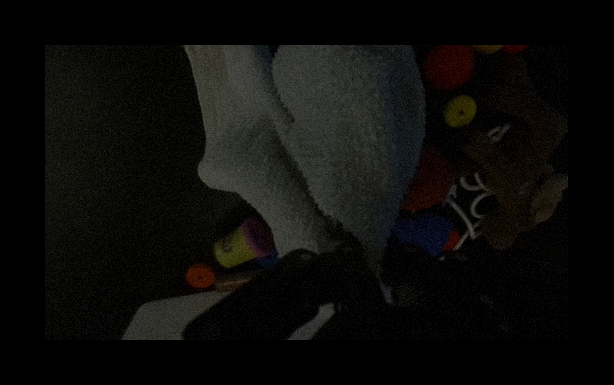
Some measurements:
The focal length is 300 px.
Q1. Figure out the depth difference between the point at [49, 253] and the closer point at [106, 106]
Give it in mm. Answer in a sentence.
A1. From the camera, the point at [49, 253] is more distant than the point at [106, 106] by 69 mm.

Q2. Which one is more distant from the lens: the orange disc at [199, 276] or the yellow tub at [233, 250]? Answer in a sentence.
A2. Comparing the yellow tub at [233, 250] and the orange disc at [199, 276], the more distant object is the orange disc.

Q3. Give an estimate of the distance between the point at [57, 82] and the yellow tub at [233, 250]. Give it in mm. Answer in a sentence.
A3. Measured point to point, the point at [57, 82] and the yellow tub at [233, 250] are 234 mm apart.

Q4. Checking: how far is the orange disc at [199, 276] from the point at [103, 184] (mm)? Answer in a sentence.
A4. The distance separating the orange disc at [199, 276] and the point at [103, 184] is roughly 165 mm.

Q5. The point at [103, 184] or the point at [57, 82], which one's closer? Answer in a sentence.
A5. In this photo, of the point at [57, 82] and the point at [103, 184], the one closer to the camera is the point at [57, 82].

